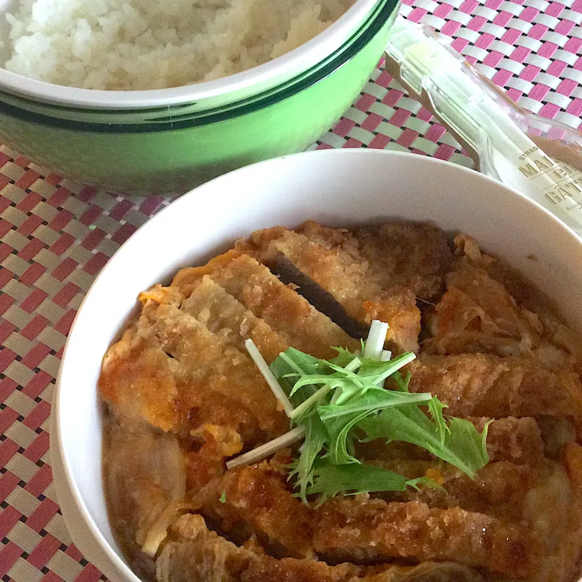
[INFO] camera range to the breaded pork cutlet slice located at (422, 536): 250 millimetres
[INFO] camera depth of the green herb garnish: 263 millimetres
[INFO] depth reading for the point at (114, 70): 324 millimetres
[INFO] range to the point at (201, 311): 295 millimetres
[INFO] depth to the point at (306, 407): 266 millimetres
